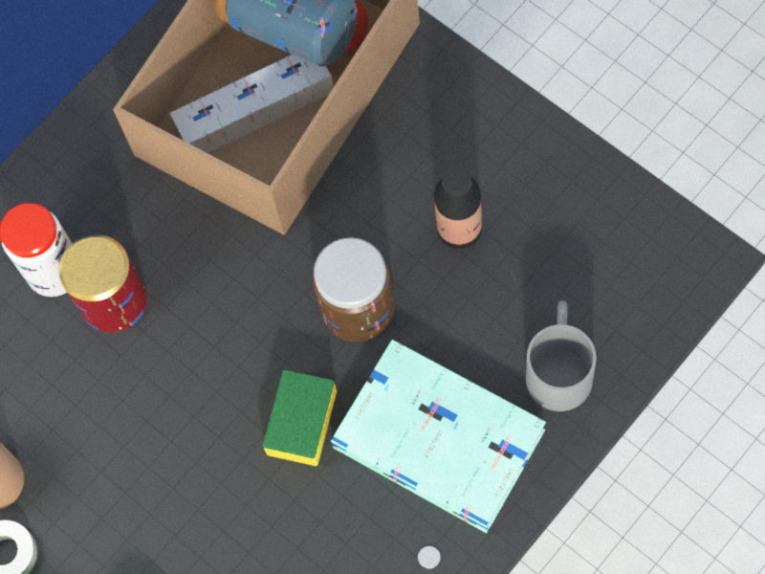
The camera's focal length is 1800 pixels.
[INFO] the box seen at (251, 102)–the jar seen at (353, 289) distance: 0.9 feet
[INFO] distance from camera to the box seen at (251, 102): 6.6 feet
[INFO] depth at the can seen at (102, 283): 6.1 feet
